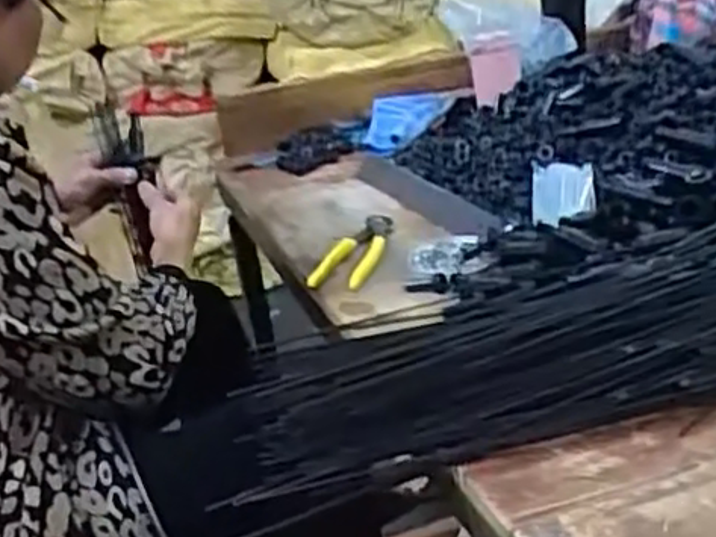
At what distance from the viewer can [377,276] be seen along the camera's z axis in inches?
34.65

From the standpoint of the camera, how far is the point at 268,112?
1320 mm

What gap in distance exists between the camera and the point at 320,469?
0.614 meters

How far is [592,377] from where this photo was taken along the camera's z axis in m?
0.619

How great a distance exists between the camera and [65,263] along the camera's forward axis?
0.779m

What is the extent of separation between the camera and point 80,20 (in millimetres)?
2137

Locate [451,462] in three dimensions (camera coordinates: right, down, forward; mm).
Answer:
(61, 127, 602)

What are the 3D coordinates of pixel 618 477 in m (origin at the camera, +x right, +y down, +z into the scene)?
(0.161, 0.129, 0.566)

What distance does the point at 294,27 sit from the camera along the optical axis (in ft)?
7.413

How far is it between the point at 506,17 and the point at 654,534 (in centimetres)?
89.6

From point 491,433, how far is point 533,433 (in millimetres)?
28

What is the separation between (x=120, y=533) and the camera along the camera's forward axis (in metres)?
0.810

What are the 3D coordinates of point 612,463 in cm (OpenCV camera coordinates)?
(16.1, 12.3, 57.9)

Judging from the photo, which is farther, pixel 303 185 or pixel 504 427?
pixel 303 185

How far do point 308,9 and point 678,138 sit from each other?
1456 mm

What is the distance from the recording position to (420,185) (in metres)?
1.068

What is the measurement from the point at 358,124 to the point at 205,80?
1065 millimetres

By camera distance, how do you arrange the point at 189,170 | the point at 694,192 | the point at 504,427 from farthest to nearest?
1. the point at 189,170
2. the point at 694,192
3. the point at 504,427

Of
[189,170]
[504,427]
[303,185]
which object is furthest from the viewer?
[189,170]

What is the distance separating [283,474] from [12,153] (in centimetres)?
34.1

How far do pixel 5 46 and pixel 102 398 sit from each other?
1.025ft

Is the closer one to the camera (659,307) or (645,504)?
(645,504)

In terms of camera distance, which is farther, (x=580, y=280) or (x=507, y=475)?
(x=580, y=280)
